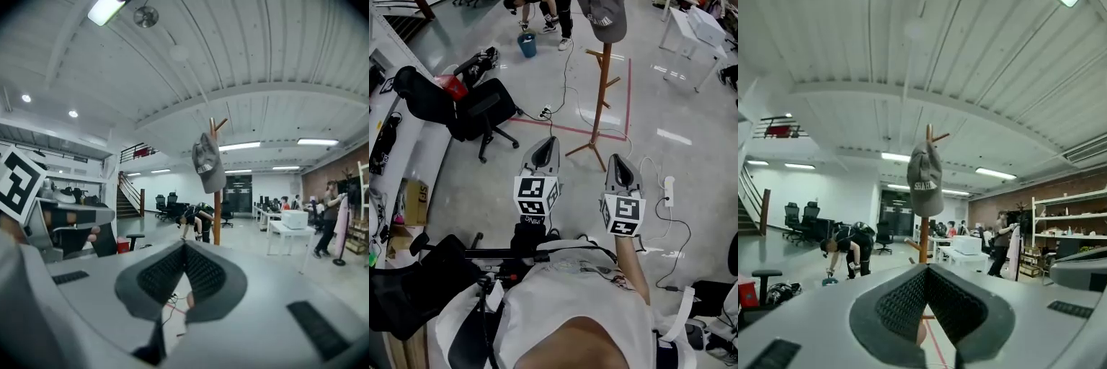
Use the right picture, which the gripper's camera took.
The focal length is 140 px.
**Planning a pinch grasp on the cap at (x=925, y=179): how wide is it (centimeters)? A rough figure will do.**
11 centimeters, roughly.

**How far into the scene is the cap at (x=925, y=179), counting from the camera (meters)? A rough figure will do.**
Around 0.44 meters.

